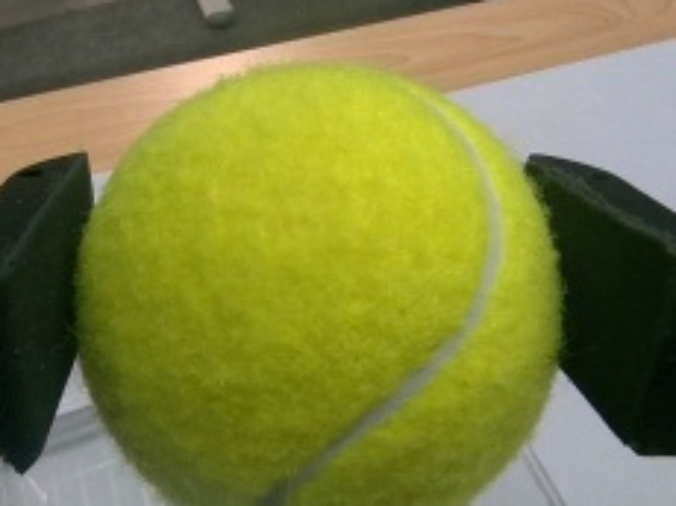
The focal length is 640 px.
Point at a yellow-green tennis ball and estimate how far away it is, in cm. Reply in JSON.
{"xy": [318, 275], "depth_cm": 7.7}
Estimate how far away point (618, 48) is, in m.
0.437
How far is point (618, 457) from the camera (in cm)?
24.5
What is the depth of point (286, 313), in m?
0.077
